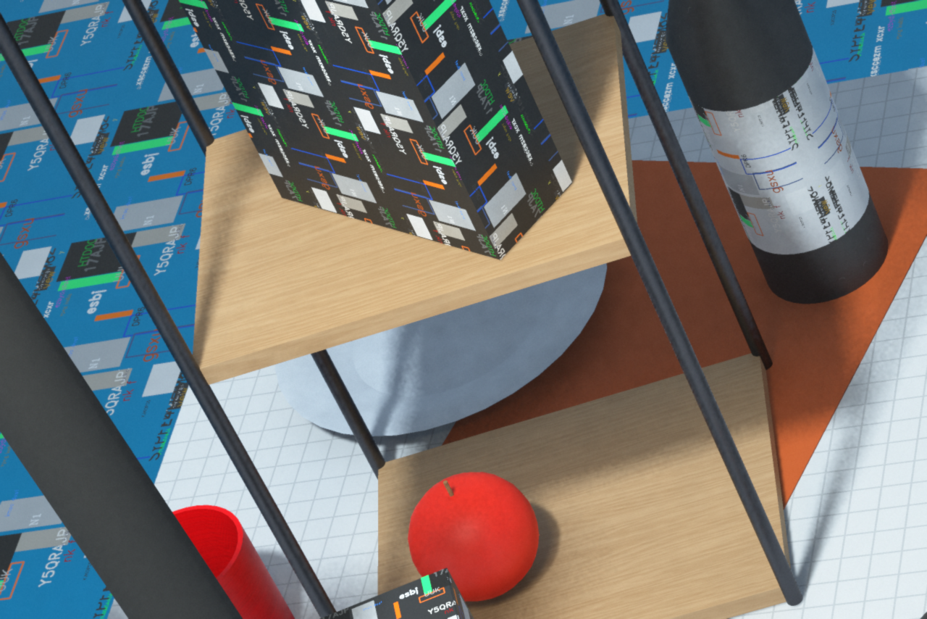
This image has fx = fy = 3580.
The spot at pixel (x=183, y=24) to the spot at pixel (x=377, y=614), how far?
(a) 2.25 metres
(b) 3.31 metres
(a) 2.25 metres
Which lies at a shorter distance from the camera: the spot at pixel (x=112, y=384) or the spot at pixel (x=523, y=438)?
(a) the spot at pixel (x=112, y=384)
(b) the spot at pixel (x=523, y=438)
(b) the spot at pixel (x=523, y=438)
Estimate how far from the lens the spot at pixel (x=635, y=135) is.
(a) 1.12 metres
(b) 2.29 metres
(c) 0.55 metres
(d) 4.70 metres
(b) 2.29 metres
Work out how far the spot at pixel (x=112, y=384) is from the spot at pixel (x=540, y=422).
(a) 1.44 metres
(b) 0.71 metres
(a) 1.44 metres
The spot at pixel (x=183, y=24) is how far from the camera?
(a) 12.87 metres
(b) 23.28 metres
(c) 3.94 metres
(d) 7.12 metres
(c) 3.94 metres
